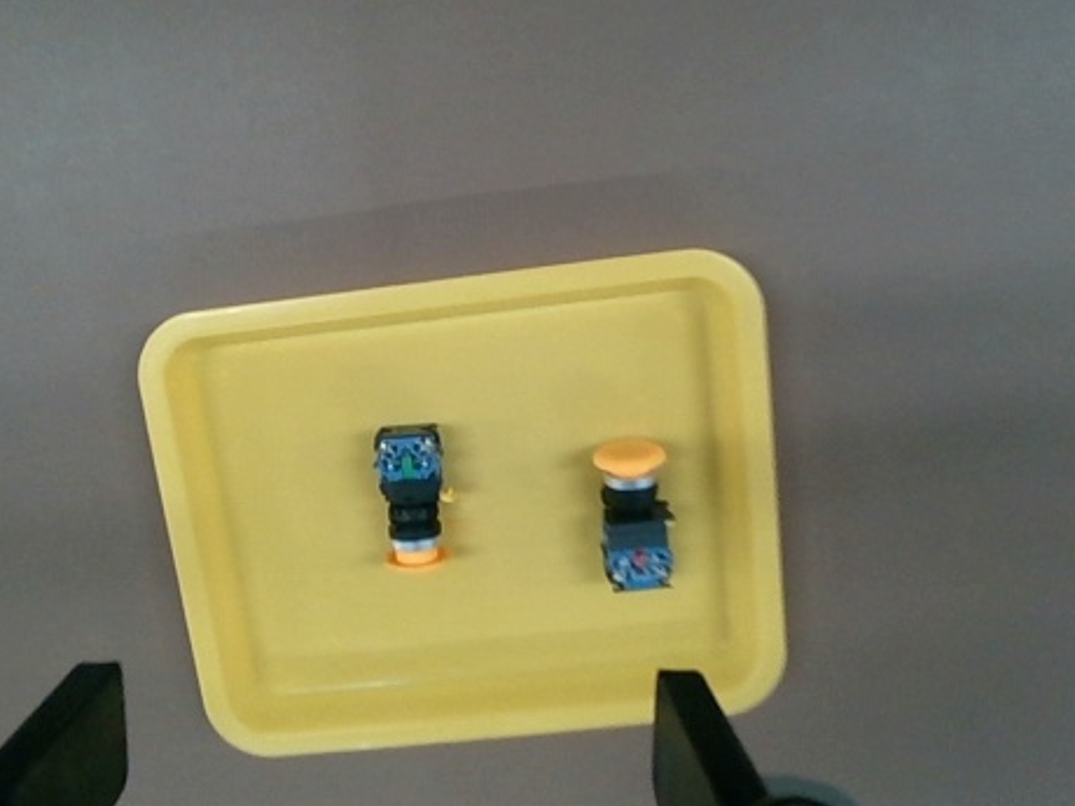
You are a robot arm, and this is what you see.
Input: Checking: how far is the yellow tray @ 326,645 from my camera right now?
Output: 0.547 meters
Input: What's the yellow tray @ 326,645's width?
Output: 0.335 meters
